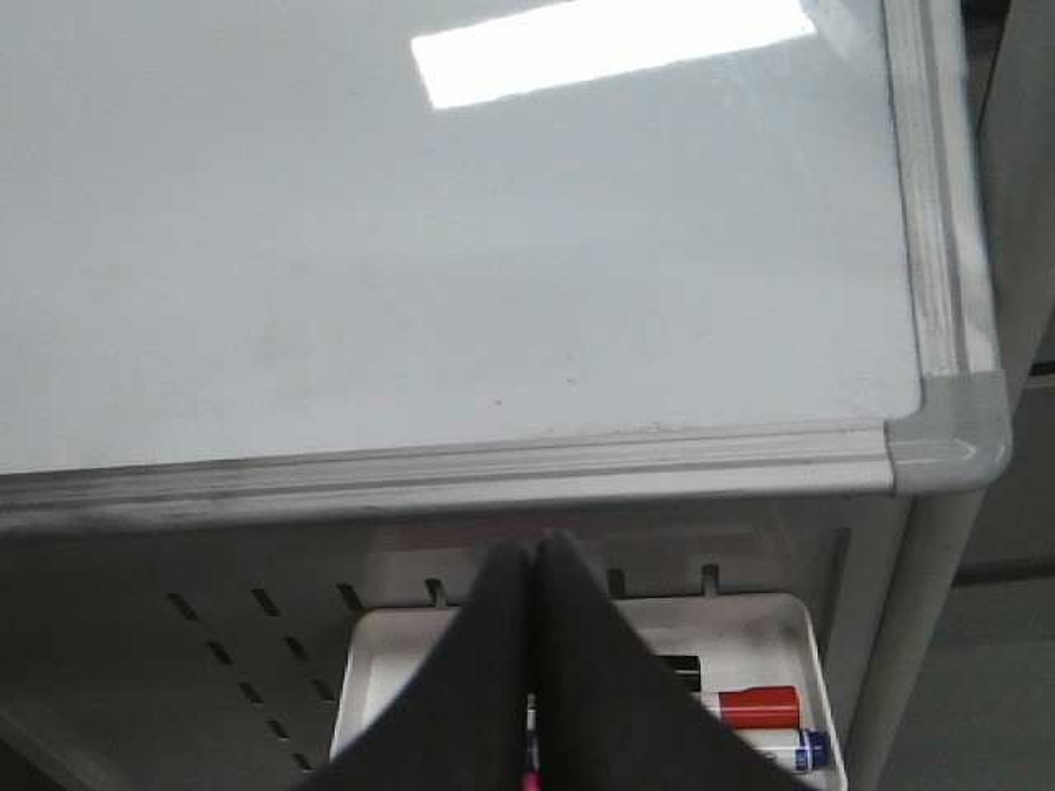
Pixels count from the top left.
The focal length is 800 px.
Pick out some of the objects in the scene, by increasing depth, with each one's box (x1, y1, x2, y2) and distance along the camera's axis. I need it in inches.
- whiteboard: [0, 0, 920, 475]; 9.8 in
- blue marker: [737, 728, 831, 773]; 12.6 in
- red marker: [699, 686, 801, 730]; 12.8 in
- white plastic tray: [331, 593, 847, 791]; 14.0 in

